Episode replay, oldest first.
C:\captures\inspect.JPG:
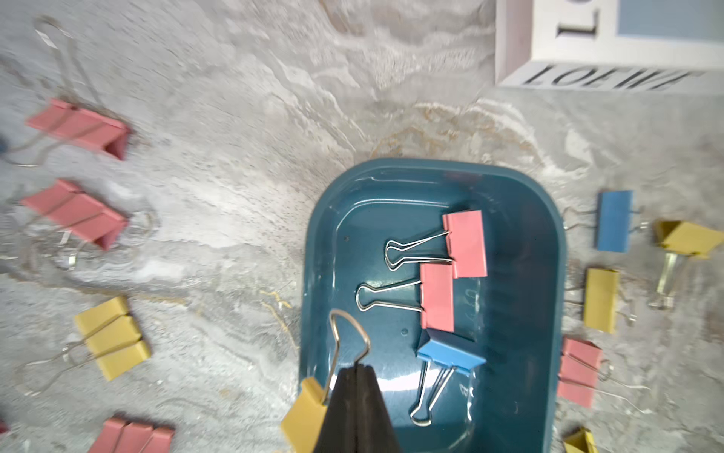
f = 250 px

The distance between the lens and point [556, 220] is 15.1 cm.
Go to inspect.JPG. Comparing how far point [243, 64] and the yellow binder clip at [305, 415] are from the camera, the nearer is the yellow binder clip at [305, 415].
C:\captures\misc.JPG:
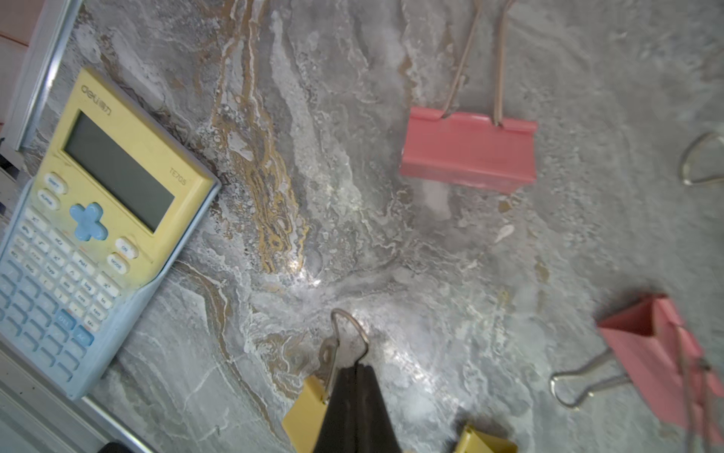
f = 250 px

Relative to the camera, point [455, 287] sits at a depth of 12.3 cm.
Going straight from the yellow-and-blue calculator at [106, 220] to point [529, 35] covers 20.7 cm.
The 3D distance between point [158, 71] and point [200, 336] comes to 13.3 cm.
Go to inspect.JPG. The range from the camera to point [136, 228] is 19.1 cm.
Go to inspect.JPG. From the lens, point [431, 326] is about 20.2 cm away.
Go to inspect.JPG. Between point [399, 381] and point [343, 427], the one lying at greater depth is point [399, 381].
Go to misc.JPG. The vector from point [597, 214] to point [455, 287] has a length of 6.6 cm.
